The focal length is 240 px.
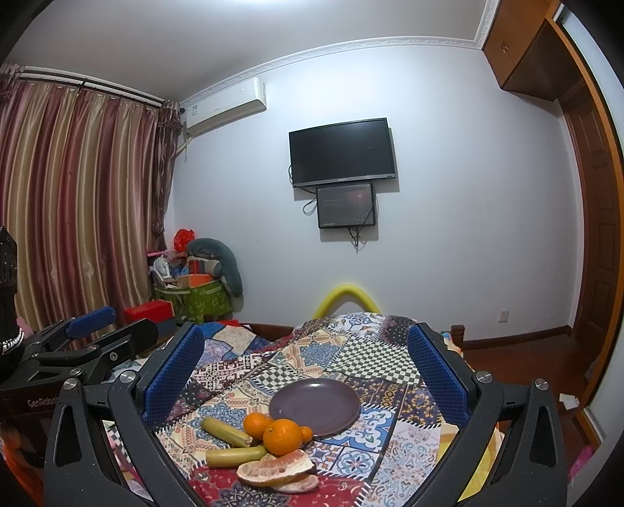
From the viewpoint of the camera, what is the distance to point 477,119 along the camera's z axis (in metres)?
1.192

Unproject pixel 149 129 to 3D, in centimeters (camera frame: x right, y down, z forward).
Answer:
(-151.8, -127.1, 174.4)

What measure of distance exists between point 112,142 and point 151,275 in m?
1.249

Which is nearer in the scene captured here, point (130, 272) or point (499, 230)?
point (499, 230)

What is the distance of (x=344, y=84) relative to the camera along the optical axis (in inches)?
58.31

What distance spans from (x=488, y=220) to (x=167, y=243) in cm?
273.9

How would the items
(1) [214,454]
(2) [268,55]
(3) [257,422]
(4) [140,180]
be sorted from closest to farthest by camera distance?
1. (1) [214,454]
2. (3) [257,422]
3. (2) [268,55]
4. (4) [140,180]

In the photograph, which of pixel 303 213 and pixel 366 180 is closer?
pixel 366 180

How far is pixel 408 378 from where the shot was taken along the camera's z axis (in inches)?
20.89

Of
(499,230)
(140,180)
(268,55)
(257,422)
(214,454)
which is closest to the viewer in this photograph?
(214,454)

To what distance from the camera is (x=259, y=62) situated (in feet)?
5.262

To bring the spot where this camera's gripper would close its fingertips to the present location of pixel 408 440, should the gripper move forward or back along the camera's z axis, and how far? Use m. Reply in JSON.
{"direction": "forward", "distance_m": 0.190}

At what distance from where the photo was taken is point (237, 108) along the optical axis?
1691 mm

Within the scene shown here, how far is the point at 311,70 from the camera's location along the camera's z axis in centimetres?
154.0

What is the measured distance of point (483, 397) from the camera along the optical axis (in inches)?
2.08

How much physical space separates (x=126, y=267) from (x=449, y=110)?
2.742 metres

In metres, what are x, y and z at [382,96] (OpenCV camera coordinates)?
(0.568, -1.195, 1.409)

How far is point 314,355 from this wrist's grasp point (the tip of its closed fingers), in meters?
0.635

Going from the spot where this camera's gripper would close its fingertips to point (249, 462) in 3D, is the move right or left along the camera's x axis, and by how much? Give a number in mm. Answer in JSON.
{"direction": "left", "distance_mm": 87}

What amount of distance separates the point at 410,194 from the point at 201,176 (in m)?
1.789

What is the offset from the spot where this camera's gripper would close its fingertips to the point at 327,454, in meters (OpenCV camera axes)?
(0.037, 0.294, 0.180)

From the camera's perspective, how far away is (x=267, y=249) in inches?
73.69

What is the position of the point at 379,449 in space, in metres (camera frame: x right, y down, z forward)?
(0.127, 0.325, 0.303)

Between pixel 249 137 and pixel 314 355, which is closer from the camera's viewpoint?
pixel 314 355

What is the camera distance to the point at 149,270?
1.804 m

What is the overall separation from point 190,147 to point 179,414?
2356 millimetres

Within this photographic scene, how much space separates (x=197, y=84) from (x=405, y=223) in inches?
89.88
